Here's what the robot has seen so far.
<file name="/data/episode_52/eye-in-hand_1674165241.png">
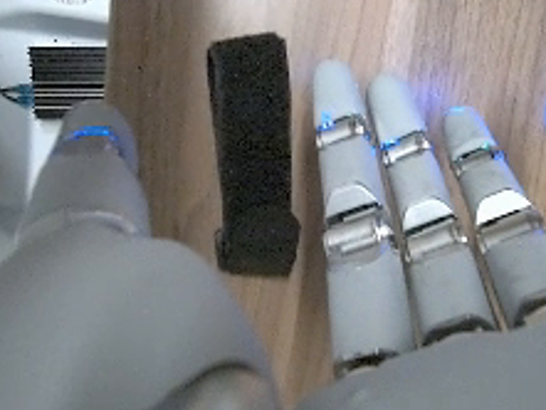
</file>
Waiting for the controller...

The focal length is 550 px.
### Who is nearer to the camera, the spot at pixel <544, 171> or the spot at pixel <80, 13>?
The spot at pixel <544, 171>.

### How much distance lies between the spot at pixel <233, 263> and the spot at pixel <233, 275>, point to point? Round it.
1 cm.

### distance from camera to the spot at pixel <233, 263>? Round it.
23 cm.

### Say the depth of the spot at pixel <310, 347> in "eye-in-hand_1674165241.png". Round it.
24 cm.

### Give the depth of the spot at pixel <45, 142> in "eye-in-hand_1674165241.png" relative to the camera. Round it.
78 cm.

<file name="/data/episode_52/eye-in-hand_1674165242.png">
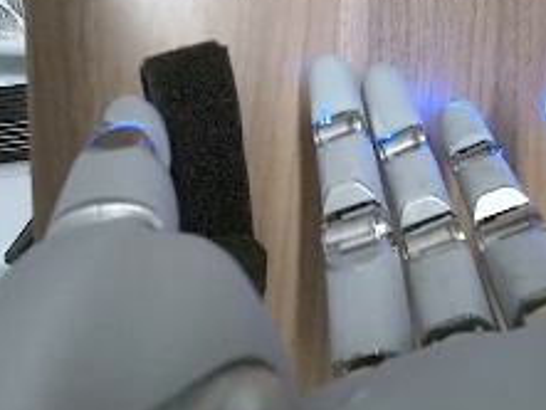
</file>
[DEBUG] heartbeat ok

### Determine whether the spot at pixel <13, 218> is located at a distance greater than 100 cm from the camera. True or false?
False.

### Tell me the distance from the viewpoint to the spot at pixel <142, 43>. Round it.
19 cm.

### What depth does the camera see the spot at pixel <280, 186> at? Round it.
21 cm.

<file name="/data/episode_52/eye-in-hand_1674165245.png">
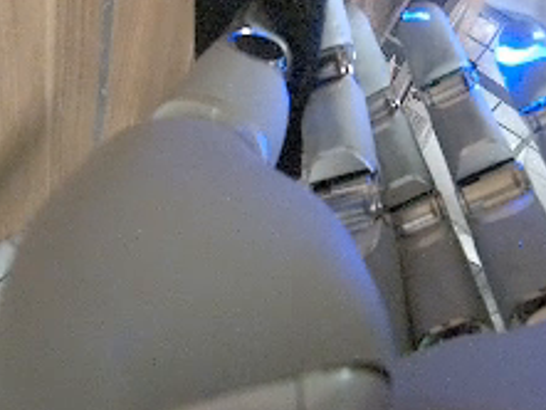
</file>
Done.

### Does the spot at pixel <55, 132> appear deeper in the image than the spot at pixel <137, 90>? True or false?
False.

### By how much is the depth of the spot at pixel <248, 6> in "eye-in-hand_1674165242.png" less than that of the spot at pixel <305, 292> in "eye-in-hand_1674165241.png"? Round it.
4 cm.

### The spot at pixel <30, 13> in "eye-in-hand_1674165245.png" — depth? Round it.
41 cm.

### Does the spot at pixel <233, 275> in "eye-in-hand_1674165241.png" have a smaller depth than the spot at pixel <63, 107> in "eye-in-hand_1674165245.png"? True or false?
True.

